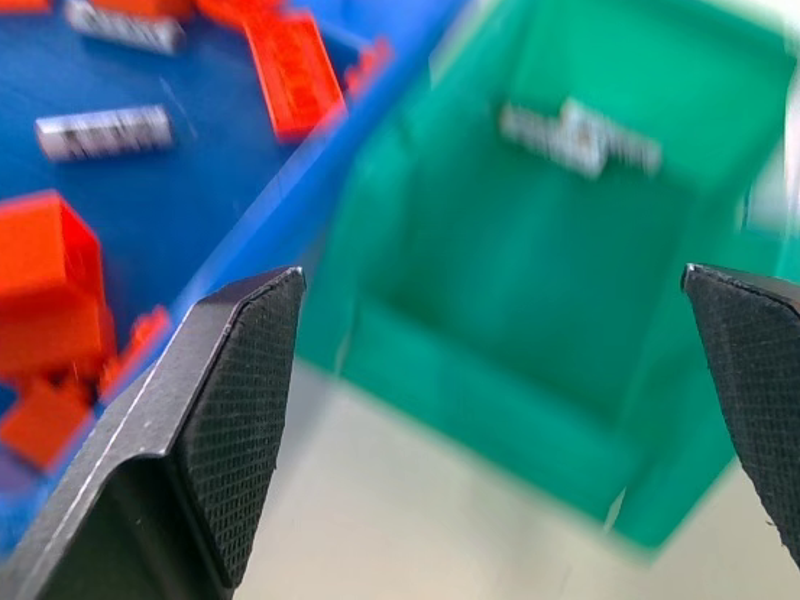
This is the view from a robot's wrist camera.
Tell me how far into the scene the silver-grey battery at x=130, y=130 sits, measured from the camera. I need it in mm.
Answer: About 208 millimetres from the camera.
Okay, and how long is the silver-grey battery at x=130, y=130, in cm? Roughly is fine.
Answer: around 5 centimetres
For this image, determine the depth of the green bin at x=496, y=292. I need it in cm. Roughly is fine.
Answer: That's 21 centimetres.
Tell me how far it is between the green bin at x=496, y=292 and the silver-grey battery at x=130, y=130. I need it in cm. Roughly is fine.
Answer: It comes to 15 centimetres.
